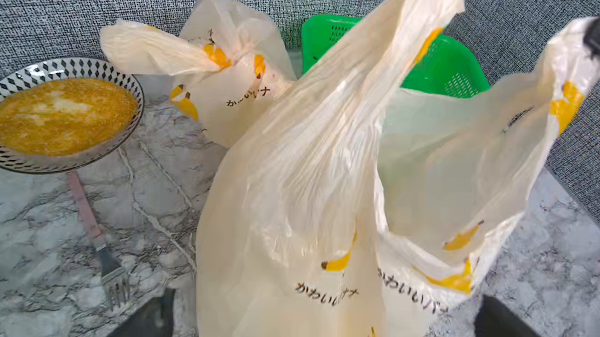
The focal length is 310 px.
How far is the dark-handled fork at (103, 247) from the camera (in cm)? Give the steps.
Real span ≈ 17.0 cm
Edge pixels: (79, 178), (123, 304)
Span in the image = √((123 - 79)² + (304 - 178)²) = 133 px
Depth = focal length × real span / span in the image = 310 × 17.0 / 133 = 39.6 cm
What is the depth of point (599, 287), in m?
0.52
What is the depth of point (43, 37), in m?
0.49
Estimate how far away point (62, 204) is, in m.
0.40
